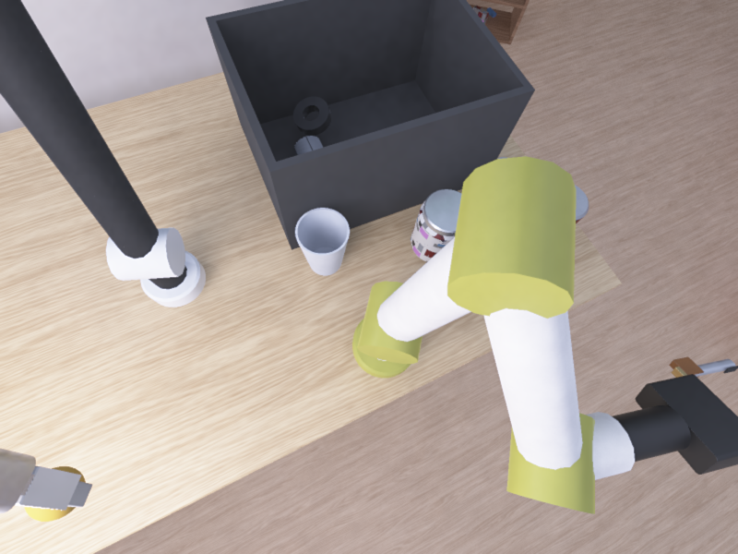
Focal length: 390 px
As for the jar at (x=435, y=223) and point (x=249, y=83), the farther away is point (x=249, y=83).
As for point (x=667, y=487) and the cup at (x=323, y=238), the farther away is point (x=667, y=487).
As for point (x=501, y=497) and point (x=22, y=516), the farther away is point (x=501, y=497).
As for point (x=455, y=548) and point (x=233, y=385), the farther away is point (x=455, y=548).
Point (x=216, y=157) sits 75.2 centimetres from the camera.
